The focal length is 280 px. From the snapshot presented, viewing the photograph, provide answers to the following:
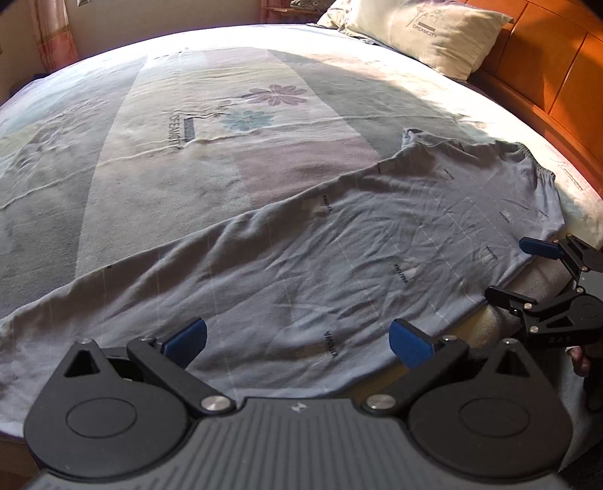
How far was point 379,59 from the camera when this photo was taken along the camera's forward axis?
686mm

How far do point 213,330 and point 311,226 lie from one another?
115 mm

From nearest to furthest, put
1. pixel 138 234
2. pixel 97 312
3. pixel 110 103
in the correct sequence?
pixel 97 312 → pixel 138 234 → pixel 110 103

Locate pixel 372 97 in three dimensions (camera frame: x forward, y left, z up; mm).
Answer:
(449, -138, 289)

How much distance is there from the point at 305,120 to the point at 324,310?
0.285m

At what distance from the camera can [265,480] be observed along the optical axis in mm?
37

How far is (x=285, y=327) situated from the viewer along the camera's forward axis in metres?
0.181

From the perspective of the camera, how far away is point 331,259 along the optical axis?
217mm

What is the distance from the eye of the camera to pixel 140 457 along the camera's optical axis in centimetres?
3.7

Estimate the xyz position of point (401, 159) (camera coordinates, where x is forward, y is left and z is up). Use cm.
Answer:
(29.9, -12.0, 11.1)

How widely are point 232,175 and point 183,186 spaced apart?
0.167 feet

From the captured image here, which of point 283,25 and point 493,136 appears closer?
point 493,136

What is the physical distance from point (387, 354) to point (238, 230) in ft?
0.472

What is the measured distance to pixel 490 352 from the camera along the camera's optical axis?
79 mm

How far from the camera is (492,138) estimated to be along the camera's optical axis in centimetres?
43.3

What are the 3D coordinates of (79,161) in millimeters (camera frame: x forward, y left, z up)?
(275, 292, 124)

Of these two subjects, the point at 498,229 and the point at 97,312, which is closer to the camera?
the point at 97,312

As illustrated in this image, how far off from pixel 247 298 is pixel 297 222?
0.079 meters

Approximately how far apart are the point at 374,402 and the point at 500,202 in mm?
359

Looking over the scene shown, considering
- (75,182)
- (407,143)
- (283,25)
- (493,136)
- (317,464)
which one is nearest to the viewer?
(317,464)

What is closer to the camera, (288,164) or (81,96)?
(288,164)

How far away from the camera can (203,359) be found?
162 mm

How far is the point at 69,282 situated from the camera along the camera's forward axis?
181 millimetres
